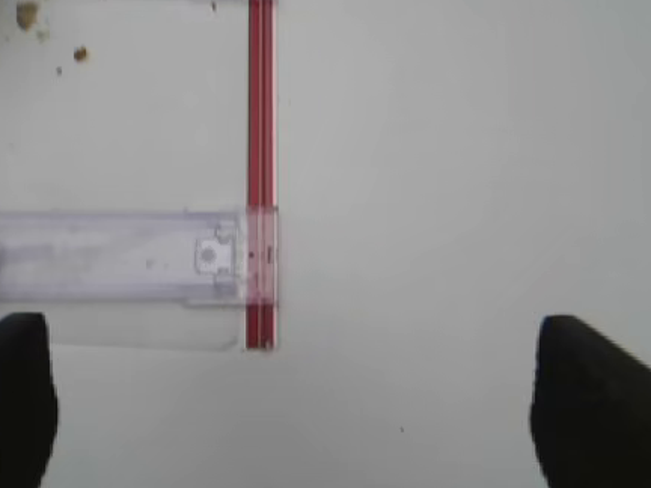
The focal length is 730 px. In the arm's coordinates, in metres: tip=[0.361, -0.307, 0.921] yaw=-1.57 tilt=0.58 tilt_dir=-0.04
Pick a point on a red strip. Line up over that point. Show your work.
Red strip: at (262, 320)
Going straight down, the gripper lands at: (277, 339)
Offset right in the picture ≈ -0.006 m
Offset up in the picture ≈ 0.007 m
Picture right, in the arm's axes = (cos(yaw), sin(yaw)) = (cos(-1.57), sin(-1.57)) = (0.001, -1.000)
Picture up, in the arm's axes = (-sin(yaw), cos(yaw)) = (1.000, 0.001)
Move = offset right * picture right + offset up * picture up = -0.006 * (0.001, -1.000) + 0.007 * (1.000, 0.001) = (0.007, 0.006) m
Target = tip + move = (0.361, -0.307) + (0.007, 0.006) = (0.368, -0.301) m
Length of the move = sqrt(0.007^2 + 0.006^2) = 0.009 m
Lined up already (within 0.02 m)? 0.009 < 0.02, so yes
